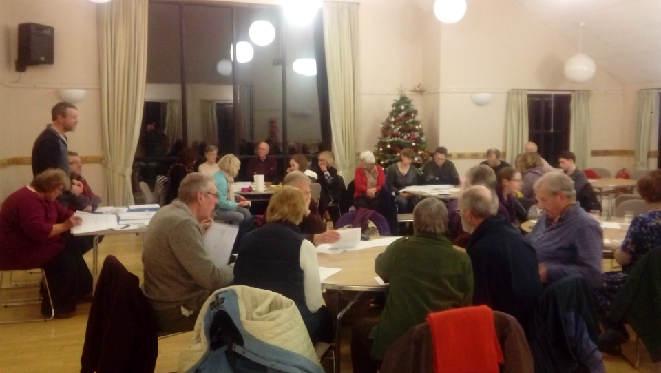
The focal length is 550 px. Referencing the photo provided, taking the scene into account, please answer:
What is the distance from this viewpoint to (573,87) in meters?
9.62

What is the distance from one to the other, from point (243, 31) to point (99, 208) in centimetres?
443

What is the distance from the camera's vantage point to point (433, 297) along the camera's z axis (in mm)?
2514

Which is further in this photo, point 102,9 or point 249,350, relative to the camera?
point 102,9

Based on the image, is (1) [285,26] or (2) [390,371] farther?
(1) [285,26]

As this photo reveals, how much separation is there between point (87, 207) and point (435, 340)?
14.2 ft

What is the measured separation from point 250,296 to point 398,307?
684 mm

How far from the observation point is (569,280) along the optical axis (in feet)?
8.56

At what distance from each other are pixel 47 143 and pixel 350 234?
301 cm

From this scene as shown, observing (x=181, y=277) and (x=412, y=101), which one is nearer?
(x=181, y=277)

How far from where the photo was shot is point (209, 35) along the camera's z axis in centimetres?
895

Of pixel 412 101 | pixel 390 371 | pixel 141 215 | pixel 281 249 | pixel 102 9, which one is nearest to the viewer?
pixel 390 371

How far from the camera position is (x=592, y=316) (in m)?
2.71

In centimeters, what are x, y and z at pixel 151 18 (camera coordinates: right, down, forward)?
(-279, -260, 861)

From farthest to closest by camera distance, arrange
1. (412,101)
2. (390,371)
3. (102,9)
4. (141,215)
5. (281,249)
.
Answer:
(412,101) → (102,9) → (141,215) → (281,249) → (390,371)

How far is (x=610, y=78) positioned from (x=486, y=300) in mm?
8586

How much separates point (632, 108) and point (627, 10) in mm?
2429

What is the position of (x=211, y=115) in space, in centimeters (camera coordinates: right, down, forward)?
(-195, -116, 905)

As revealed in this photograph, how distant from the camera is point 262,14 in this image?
9062 millimetres

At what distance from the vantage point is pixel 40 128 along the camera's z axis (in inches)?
310

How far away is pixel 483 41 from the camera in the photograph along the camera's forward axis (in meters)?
9.20

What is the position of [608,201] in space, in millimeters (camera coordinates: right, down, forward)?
(4320, 236, 8617)

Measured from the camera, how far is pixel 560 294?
2602 mm
